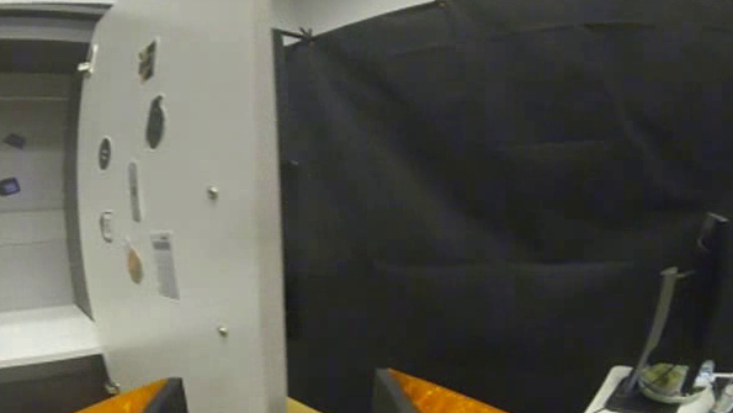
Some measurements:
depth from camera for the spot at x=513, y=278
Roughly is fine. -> Maybe 103 cm.
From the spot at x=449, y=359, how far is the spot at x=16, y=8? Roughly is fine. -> Close to 133 cm.
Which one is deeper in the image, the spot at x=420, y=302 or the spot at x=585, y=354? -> The spot at x=420, y=302, by depth.
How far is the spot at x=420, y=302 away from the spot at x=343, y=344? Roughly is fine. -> About 31 cm.
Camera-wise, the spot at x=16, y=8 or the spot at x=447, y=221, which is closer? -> Pretty sure it's the spot at x=16, y=8.
